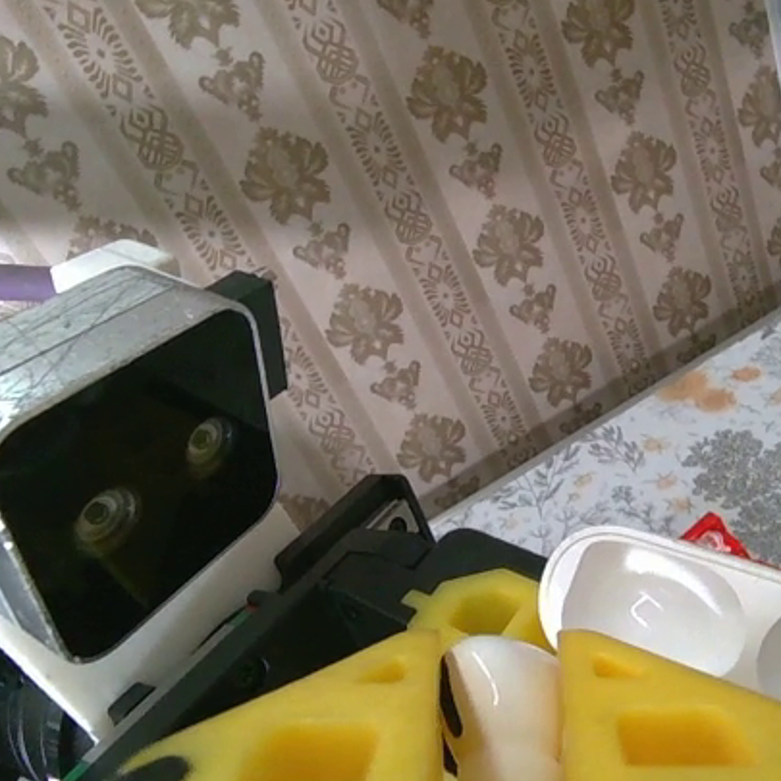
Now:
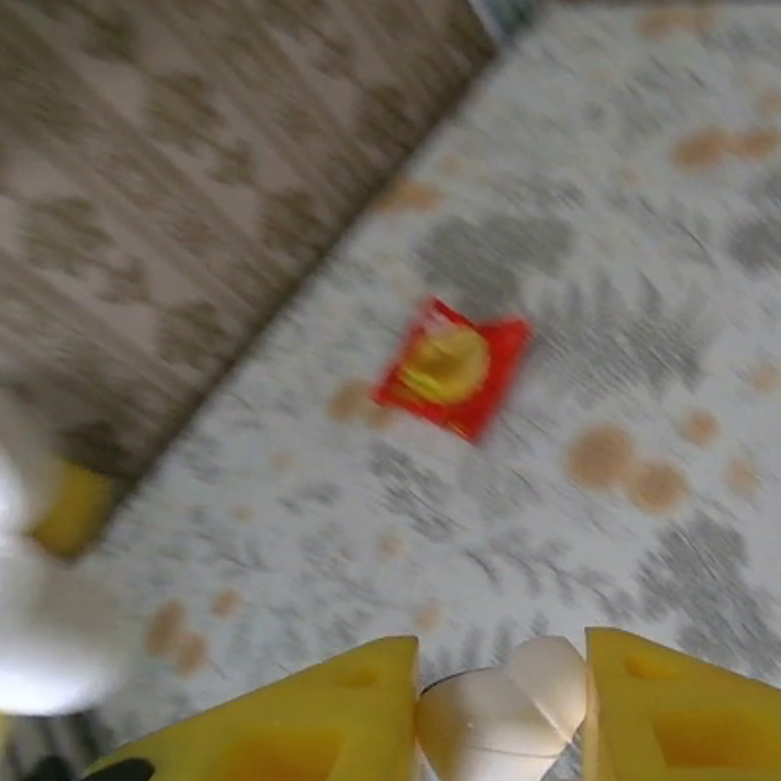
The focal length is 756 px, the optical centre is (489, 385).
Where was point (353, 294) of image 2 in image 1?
[612, 468]
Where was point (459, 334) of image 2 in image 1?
hidden
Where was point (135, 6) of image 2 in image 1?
[509, 145]
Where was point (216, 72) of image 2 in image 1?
[553, 218]
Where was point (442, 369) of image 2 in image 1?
hidden
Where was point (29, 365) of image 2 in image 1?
[287, 426]
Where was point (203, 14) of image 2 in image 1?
[562, 166]
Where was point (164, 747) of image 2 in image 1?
on the gripper
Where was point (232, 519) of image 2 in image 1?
hidden
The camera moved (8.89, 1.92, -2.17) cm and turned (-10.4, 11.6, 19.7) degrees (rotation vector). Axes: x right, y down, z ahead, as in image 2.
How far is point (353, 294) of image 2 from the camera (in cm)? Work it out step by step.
Same point in image 1: (612, 468)
Lens distortion: small
Corrected for the turn = (612, 468) rotated by (10.4, -11.6, -19.7) degrees = (458, 313)
Disparity in x = 458 − 353 = 105 px
Pixels from centre = 458 − 489 = -31 px
Depth = (focal length × move right − pixels from centre × move ahead) / disparity = (756 × 8.89 − (-31) × (-2.17)) / 105 = (6720.84 − 67.27) / 105 = 6653.57 / 105 = 63.4 cm
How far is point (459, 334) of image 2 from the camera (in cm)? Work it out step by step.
Same point in image 1: hidden, so can't triangulate
Depth ≈ 50.9 cm
